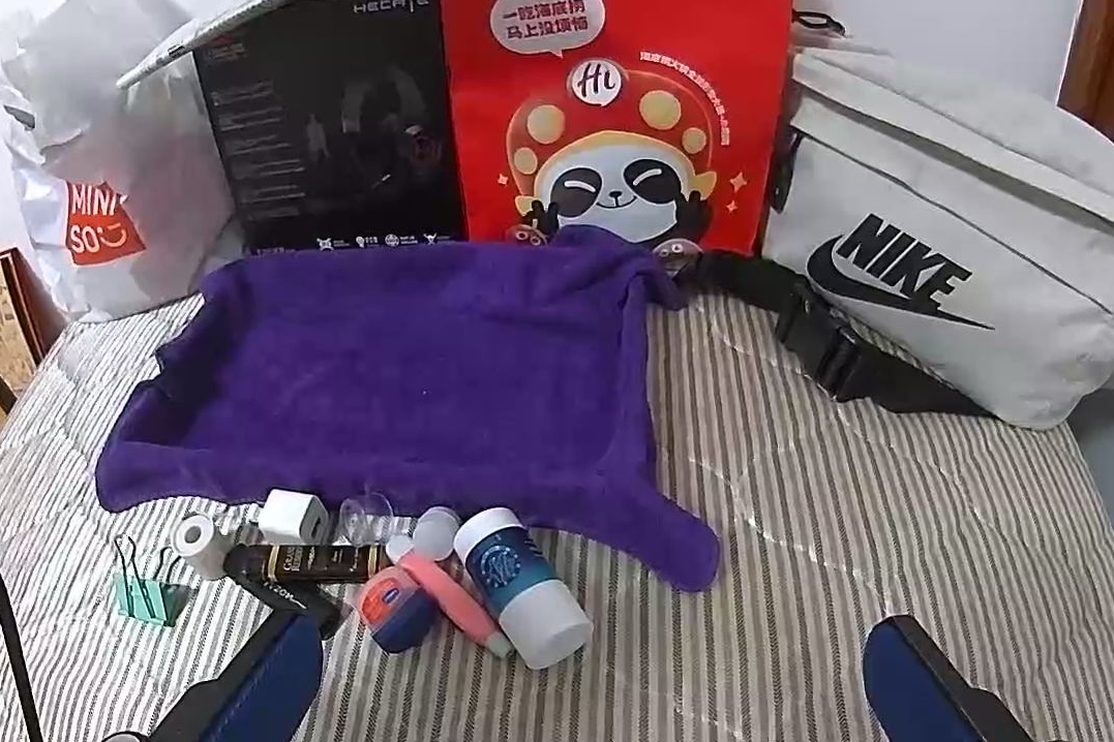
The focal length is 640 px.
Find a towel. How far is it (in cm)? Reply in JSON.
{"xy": [469, 377], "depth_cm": 40.9}
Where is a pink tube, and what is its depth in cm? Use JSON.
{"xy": [463, 610], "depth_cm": 29.7}
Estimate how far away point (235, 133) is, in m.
0.415
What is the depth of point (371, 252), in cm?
45.8
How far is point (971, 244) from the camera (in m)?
0.339
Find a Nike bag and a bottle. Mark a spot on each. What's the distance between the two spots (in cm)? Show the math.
Nike bag: at (957, 214), depth ≈ 33.9 cm
Bottle: at (532, 606), depth ≈ 27.7 cm
Difference in the image plane ≈ 33.7 cm
Depth difference = 33.9 - 27.7 = 6.2 cm
Straight-line distance = √(difference in the image plane² + depth difference²) = √(33.7² + 6.2²) = 34.3 cm
